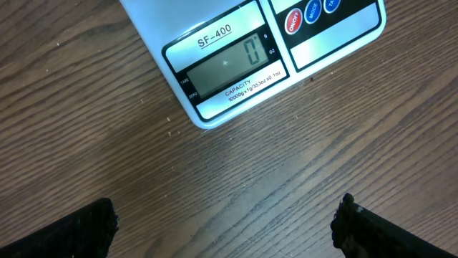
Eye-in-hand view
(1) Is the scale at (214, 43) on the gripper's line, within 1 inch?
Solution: No
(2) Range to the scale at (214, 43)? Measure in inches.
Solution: 5.7 inches
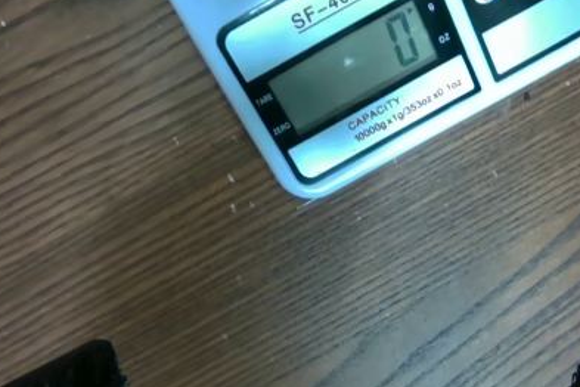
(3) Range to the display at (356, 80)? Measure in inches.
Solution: 6.0 inches
